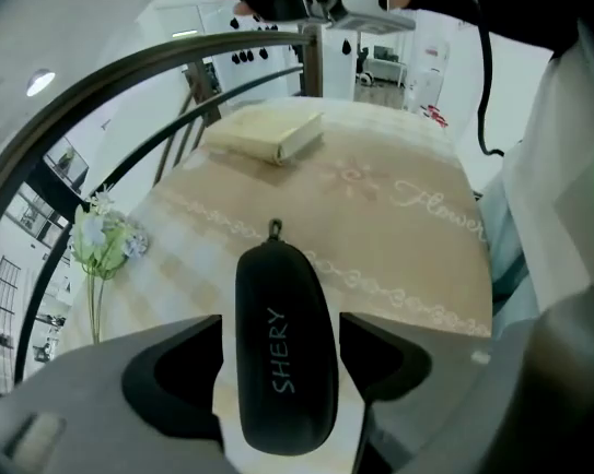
**Say the depth of the spot at column 143, row 296.**
~15.1 centimeters

**Range to the spot at column 419, row 157?**
~26.2 centimeters

**Am I right that the spot at column 213, row 105 is closer to the camera than the spot at column 418, row 182, or not? Write 1 for yes and 0 for no.**
0

**How far is the spot at column 322, row 200 from where the picture was taken?**
~21.5 centimeters

